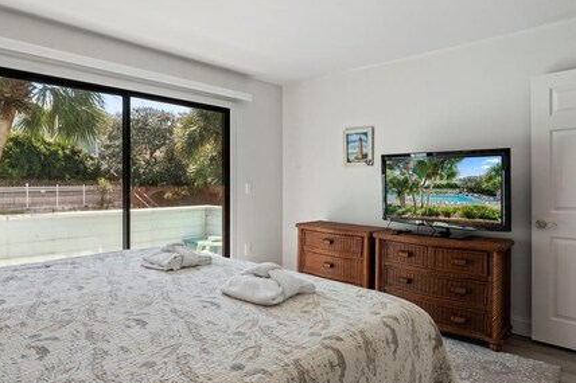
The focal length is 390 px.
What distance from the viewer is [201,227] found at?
4.17m

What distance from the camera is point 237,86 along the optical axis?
4296 millimetres

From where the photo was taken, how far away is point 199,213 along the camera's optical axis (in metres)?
4.15

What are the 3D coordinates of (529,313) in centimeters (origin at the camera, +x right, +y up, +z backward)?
(190, -98, -340)

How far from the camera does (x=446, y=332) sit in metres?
3.26

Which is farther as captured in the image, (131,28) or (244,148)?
(244,148)

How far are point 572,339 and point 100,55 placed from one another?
422cm

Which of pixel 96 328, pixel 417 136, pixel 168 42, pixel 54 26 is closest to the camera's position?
pixel 96 328

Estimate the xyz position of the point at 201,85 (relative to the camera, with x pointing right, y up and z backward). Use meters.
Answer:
(-0.88, 1.07, -3.80)

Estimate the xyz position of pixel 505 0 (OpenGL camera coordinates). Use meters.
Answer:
(1.43, 1.28, -2.84)

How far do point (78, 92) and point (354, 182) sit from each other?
9.35 feet

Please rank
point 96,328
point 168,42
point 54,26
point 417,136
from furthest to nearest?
point 417,136, point 168,42, point 54,26, point 96,328

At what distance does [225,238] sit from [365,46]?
2419mm

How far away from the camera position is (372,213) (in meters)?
4.17

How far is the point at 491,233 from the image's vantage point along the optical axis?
3.61 m

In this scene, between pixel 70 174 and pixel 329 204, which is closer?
pixel 70 174

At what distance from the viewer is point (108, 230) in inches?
130

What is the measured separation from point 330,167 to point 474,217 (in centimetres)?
162

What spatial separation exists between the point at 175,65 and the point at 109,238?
176cm

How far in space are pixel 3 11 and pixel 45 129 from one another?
2.84ft

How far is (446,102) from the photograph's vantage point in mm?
3790

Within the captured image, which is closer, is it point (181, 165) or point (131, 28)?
point (131, 28)

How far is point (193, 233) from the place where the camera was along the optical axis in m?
4.10
